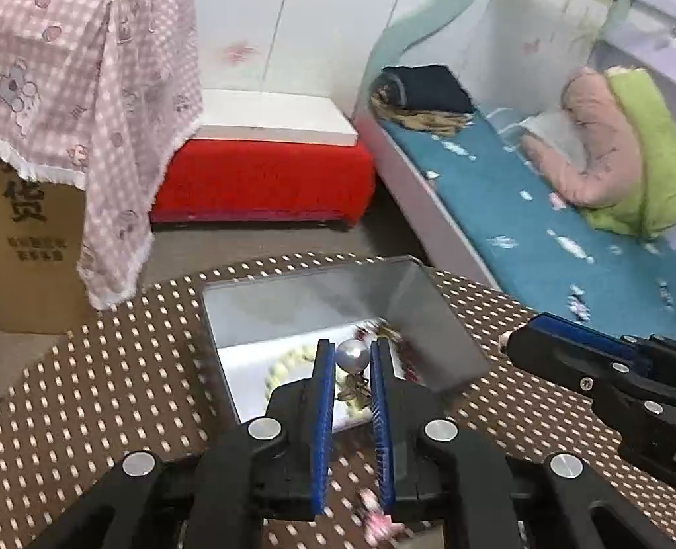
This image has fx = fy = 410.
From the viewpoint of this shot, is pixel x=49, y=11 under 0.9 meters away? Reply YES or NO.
YES
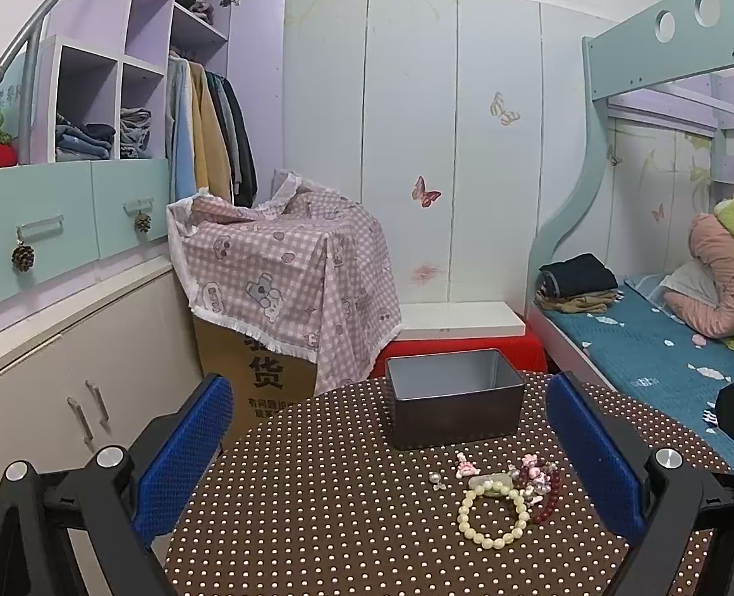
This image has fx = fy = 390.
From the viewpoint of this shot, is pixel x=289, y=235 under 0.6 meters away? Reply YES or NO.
NO
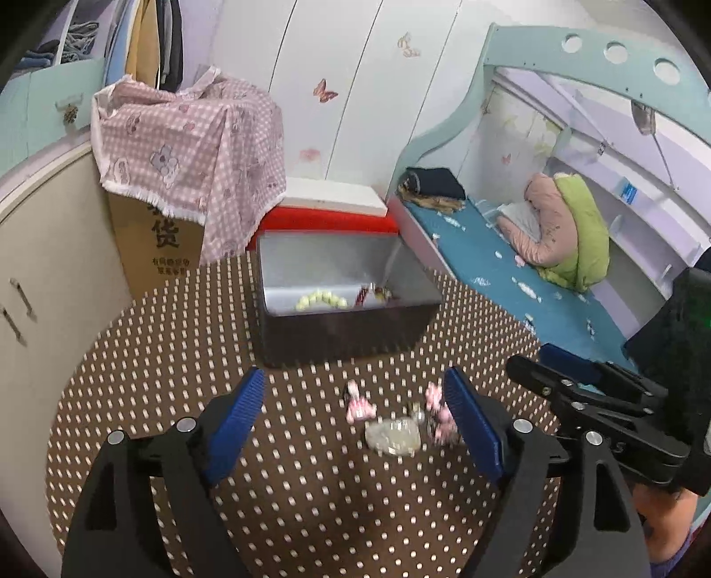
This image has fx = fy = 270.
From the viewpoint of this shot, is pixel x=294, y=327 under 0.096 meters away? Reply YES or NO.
NO
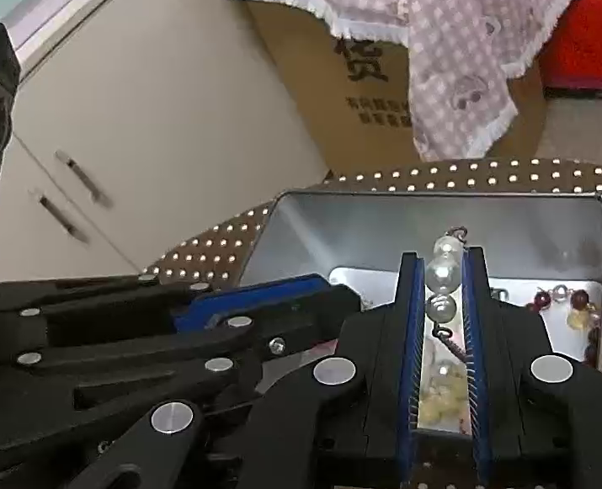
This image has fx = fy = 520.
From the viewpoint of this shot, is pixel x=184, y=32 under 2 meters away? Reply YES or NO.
YES
